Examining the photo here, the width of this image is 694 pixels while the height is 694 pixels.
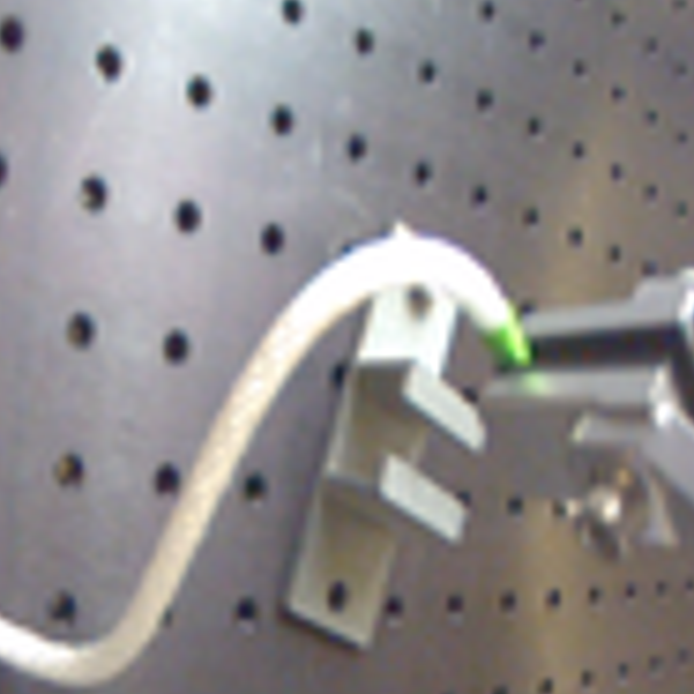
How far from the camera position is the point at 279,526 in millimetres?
205

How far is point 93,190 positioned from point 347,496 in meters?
0.090

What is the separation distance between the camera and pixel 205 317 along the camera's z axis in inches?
7.62

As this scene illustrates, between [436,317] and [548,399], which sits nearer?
[548,399]

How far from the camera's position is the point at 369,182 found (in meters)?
0.223

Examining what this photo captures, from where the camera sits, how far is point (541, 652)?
266 mm

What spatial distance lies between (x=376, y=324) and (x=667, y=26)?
0.199 m

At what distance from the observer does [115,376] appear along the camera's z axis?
180mm

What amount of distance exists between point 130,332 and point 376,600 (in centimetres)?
9.0

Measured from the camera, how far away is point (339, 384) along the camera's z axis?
221mm

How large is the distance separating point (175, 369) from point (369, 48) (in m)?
0.094

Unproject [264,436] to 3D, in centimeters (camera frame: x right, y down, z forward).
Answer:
(-2.1, 1.7, 20.3)

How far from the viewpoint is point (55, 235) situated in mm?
171

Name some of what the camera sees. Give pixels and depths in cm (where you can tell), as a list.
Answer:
- fixture (391, 458): 19.1 cm
- cable (220, 481)

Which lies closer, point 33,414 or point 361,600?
point 33,414

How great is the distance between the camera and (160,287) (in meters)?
0.187

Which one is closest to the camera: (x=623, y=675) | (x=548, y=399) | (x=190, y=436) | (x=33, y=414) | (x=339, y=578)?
(x=548, y=399)

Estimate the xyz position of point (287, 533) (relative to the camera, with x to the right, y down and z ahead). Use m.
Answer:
(-0.016, 0.037, 0.206)
